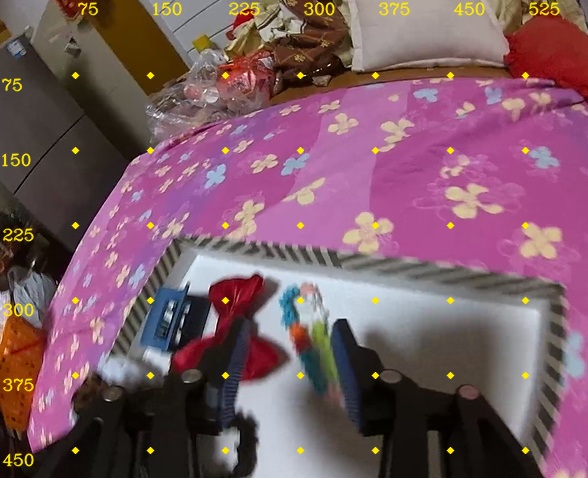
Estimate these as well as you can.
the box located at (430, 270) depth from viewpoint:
136 mm
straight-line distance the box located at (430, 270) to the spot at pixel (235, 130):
469 mm
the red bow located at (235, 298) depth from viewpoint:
200 mm
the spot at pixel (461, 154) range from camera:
211 mm
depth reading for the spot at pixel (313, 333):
167 mm
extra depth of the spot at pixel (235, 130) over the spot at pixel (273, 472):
374 mm
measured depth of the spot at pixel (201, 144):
535 mm
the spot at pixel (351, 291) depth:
180 mm
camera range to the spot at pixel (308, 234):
230 mm
